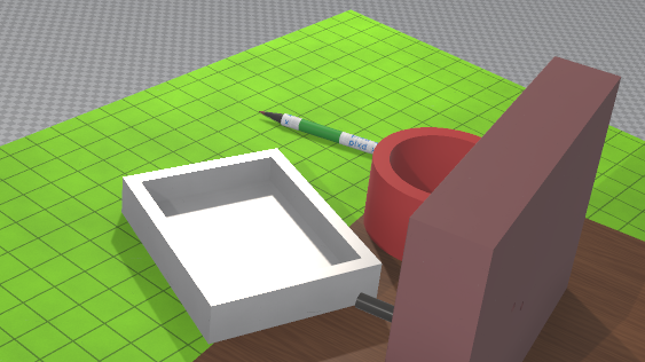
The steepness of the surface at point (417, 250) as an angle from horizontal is 90°.
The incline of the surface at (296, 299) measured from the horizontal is 90°.
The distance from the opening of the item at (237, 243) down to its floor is 18 millimeters.
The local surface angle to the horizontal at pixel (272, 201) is 0°.
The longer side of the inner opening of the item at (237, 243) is 120 millimeters.
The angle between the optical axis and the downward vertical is 58°.
